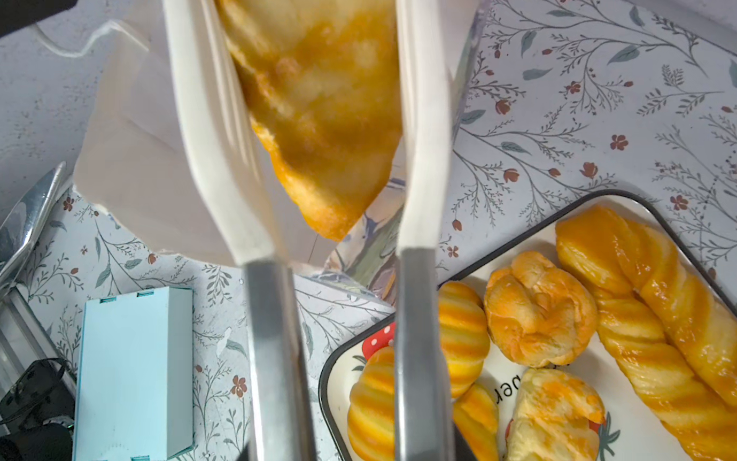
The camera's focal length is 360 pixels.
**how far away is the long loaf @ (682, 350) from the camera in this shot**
About 29.9 centimeters.

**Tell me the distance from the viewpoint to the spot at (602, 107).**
About 37.7 centimeters.

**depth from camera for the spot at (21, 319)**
About 43.7 centimeters.

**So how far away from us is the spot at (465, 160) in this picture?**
About 38.9 centimeters.

